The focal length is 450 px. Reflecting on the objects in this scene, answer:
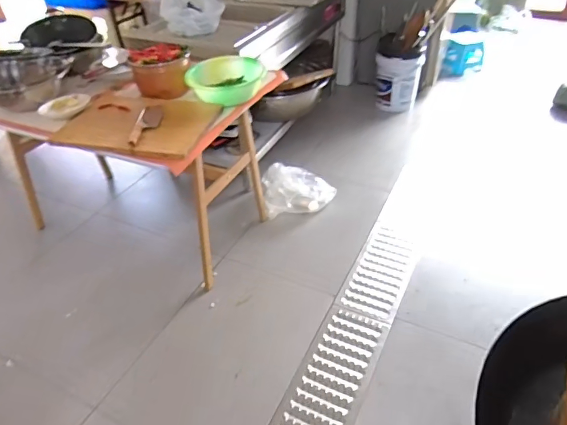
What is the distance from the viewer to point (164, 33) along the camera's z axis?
2260 mm

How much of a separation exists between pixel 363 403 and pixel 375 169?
1542 mm

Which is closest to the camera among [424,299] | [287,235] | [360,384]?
[360,384]

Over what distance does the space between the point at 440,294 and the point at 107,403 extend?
4.384 ft

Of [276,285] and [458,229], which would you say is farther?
[458,229]

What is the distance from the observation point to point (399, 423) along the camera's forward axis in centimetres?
142.7

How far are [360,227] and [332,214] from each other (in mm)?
160

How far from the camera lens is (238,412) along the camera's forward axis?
1.508 meters

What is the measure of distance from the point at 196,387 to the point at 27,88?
1260 millimetres

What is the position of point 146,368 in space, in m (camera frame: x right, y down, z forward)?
(-0.507, 0.576, 1.652)

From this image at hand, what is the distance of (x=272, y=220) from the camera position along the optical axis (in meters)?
2.253

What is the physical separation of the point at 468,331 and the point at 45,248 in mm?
1932

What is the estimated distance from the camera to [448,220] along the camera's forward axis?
7.385ft

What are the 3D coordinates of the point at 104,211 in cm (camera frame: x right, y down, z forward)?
(-103.5, -0.8, 258.9)

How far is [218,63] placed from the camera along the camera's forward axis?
173.4cm

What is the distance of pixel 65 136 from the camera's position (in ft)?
4.831

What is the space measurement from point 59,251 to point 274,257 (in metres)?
1.051

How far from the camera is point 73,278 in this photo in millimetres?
2026

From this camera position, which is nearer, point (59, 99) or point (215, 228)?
point (59, 99)

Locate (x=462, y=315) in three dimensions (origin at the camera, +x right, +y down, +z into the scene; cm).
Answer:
(69.5, 40.0, 173.7)

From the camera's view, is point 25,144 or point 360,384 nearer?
point 360,384

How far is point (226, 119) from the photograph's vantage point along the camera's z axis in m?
1.565

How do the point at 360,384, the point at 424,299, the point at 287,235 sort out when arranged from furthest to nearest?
the point at 287,235
the point at 424,299
the point at 360,384
